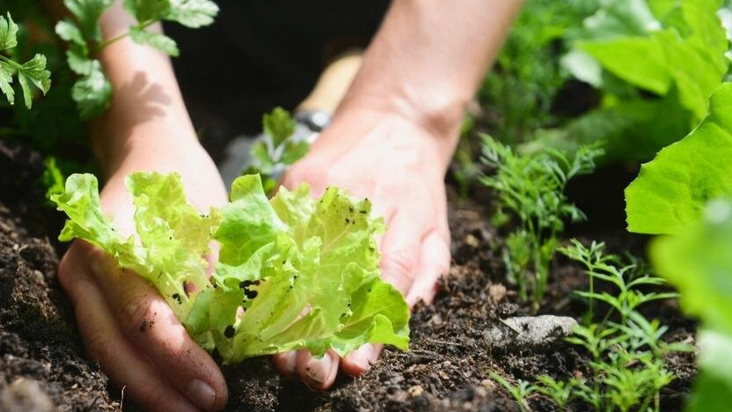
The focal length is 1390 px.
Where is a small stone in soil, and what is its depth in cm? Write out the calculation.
Pixel: (529, 331)
Endpoints: (485, 338), (575, 324)
Apparent size = √((575 - 485)² + (338 - 324)²) = 91 px
Real size ≈ 4.2 cm
Depth = focal length · real size / apparent size = 1390 · 4.2 / 91 = 64.2 cm
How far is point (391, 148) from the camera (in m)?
0.740
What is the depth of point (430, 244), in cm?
70.0
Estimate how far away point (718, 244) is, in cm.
43.6
